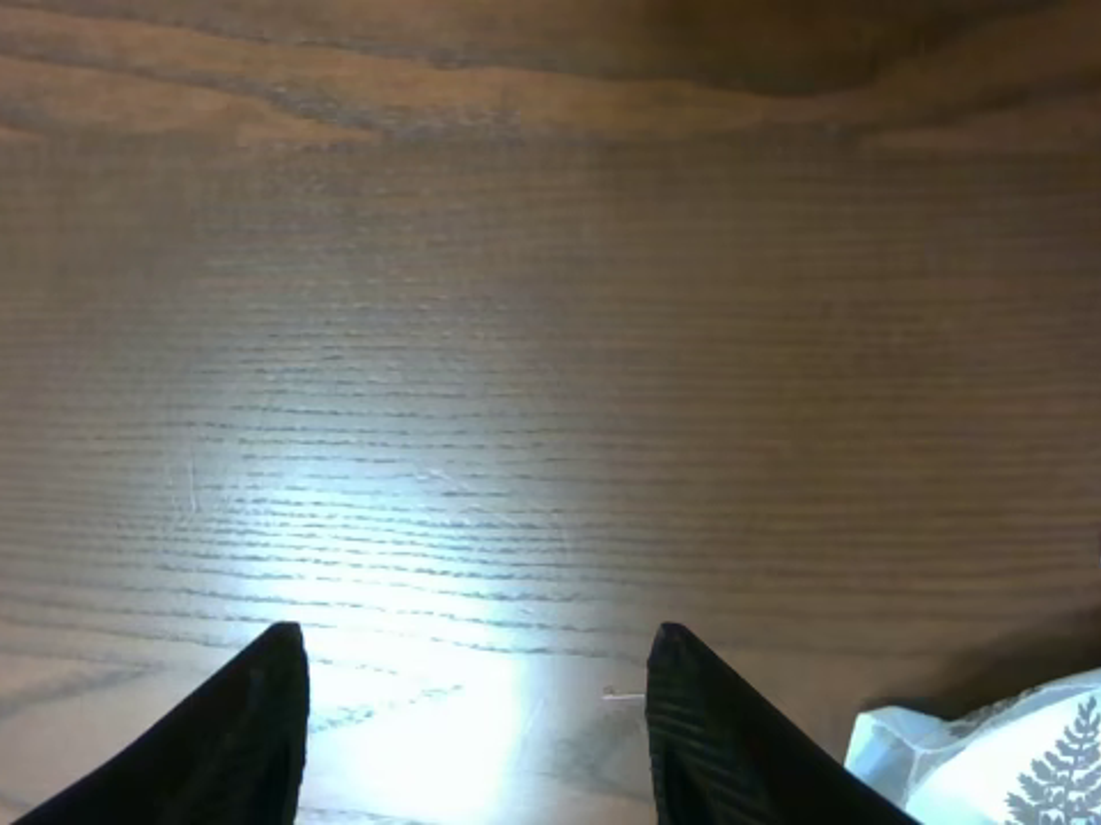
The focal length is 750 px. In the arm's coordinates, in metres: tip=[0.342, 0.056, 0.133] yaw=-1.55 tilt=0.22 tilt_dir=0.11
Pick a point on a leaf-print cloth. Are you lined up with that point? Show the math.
Leaf-print cloth: pixel (1092, 752)
Spot straight below the gripper: (487, 424)
Error right in the image ≈ 0.194 m
Error up in the image ≈ -0.100 m
Image right, in the arm's axes = (cos(yaw), sin(yaw)) = (cos(-1.55), sin(-1.55)) = (0.021, -1.000)
Image up, in the arm's axes = (-sin(yaw), cos(yaw)) = (1.000, 0.021)
Move = error right · image right + error up · image up = 0.194 · (0.021, -1.000) + (-0.100) · (1.000, 0.021) = (-0.096, -0.196) m
New position = tip + move = (0.342, 0.056) + (-0.096, -0.196) = (0.246, -0.140) m
Length of the move = √((-0.096)² + (-0.196)²) = 0.218 m
Lined up (within 0.02 m)? 0.218 ≥ 0.02, so no
